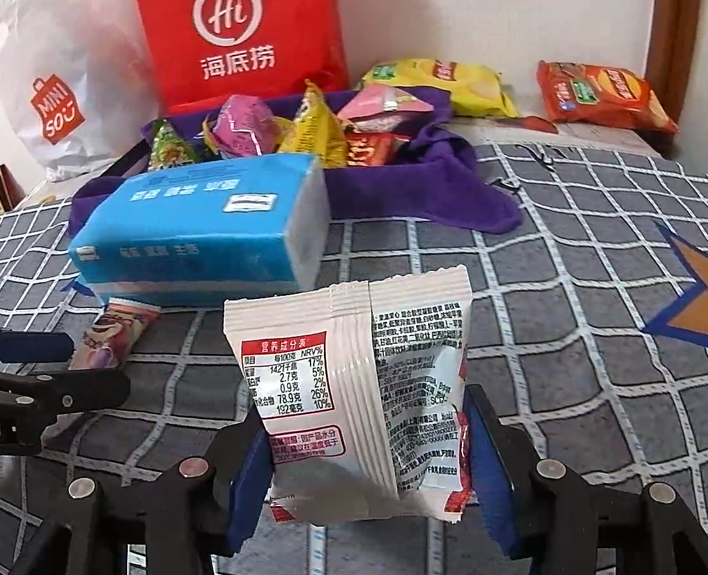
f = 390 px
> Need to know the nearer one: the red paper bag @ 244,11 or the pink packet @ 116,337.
The pink packet, it seems.
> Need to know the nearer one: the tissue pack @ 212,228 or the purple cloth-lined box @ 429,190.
The tissue pack, it seems.
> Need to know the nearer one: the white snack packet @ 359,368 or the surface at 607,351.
The white snack packet @ 359,368, it seems.
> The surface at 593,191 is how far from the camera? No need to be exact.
I'd say 27 centimeters.
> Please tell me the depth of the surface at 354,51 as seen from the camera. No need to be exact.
Estimated at 47 centimeters.
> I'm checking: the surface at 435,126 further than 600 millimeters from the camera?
no
